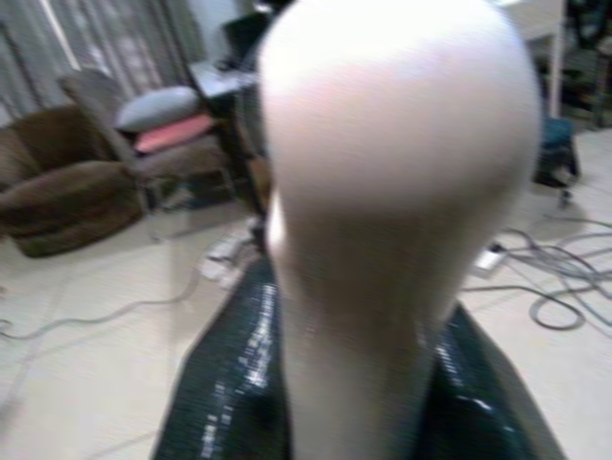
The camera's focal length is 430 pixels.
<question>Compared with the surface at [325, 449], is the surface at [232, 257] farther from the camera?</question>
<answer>yes</answer>
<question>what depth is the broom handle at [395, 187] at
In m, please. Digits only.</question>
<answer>0.049</answer>
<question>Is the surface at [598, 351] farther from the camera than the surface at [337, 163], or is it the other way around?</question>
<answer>surface at [598, 351]</answer>
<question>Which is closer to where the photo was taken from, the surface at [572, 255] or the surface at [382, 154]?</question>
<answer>surface at [382, 154]</answer>
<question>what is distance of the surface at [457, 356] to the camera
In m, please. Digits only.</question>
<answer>0.060</answer>
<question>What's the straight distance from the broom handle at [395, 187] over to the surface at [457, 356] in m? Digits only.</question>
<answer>0.027</answer>
